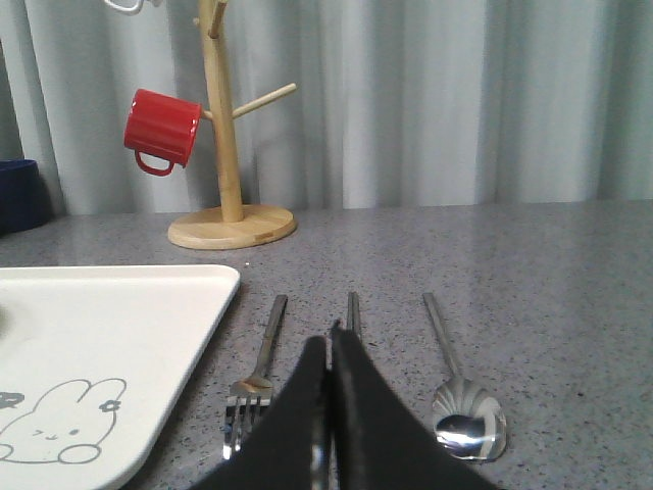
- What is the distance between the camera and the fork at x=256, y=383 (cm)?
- In camera coordinates, the fork at x=256, y=383 has a depth of 27.7 cm.
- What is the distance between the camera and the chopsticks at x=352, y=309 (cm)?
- In camera coordinates, the chopsticks at x=352, y=309 has a depth of 39.2 cm.
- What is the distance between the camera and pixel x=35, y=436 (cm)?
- In camera coordinates, pixel x=35, y=436 has a depth of 26.7 cm.
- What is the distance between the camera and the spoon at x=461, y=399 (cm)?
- In camera coordinates, the spoon at x=461, y=399 has a depth of 27.3 cm.
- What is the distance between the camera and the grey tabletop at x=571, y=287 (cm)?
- In camera coordinates, the grey tabletop at x=571, y=287 has a depth of 41.9 cm.
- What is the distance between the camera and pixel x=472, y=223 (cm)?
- In camera coordinates, pixel x=472, y=223 has a depth of 59.5 cm.
